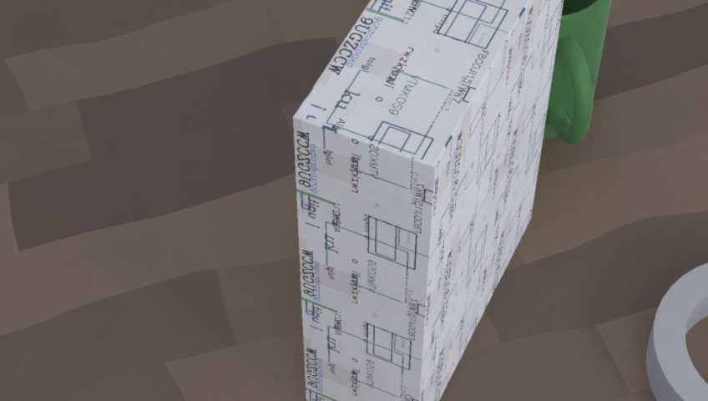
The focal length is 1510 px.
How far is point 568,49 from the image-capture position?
0.777 meters

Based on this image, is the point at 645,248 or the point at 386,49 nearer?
the point at 386,49

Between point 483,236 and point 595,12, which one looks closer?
point 483,236

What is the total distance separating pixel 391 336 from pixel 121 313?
0.175 m

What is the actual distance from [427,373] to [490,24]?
17.1 cm

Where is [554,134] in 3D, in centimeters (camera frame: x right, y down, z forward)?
(11.2, -3.7, 84.6)

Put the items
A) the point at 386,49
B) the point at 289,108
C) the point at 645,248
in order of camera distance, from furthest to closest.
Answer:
the point at 289,108 → the point at 645,248 → the point at 386,49

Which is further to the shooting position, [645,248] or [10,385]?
[645,248]

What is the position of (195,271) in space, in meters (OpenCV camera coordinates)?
(-0.083, 0.037, 0.789)

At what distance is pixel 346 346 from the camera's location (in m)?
0.685

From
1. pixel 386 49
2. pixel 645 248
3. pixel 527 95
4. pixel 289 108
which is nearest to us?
pixel 386 49

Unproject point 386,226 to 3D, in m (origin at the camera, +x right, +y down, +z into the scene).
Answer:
(0.013, 0.011, 0.603)

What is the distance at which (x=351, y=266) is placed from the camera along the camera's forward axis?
25.02 inches

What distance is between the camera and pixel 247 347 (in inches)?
29.90

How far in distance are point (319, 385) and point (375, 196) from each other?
0.161m

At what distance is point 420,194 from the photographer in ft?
1.895

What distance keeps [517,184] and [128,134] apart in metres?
0.237

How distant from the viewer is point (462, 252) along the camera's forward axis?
2.184ft

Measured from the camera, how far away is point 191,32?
89.9 centimetres

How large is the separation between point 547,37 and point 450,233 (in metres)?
0.111

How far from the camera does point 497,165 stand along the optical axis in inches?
26.47

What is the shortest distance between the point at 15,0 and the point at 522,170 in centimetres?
35.5

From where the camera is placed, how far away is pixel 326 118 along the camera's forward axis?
0.576 m
